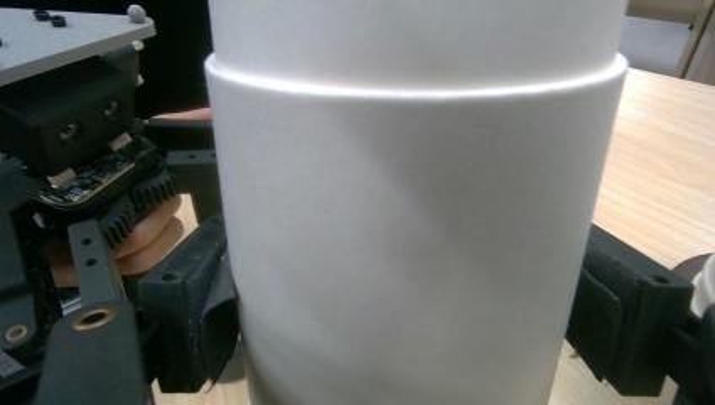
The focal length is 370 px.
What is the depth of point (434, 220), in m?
0.046
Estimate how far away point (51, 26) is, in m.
0.127
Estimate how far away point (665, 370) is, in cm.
6.6
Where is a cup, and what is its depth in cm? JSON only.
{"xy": [412, 210], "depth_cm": 4.6}
